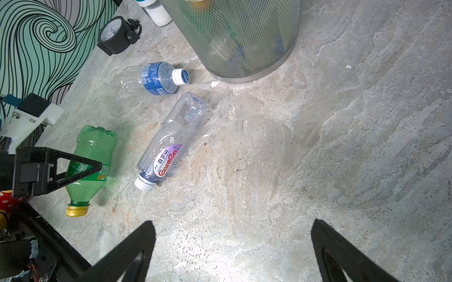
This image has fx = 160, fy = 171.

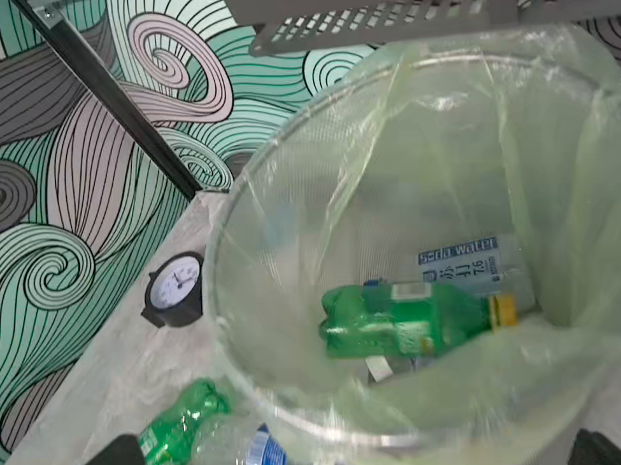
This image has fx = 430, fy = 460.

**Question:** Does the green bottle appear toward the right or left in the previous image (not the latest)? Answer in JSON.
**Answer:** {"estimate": "left"}

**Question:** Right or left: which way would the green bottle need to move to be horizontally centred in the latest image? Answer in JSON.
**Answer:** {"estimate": "left"}

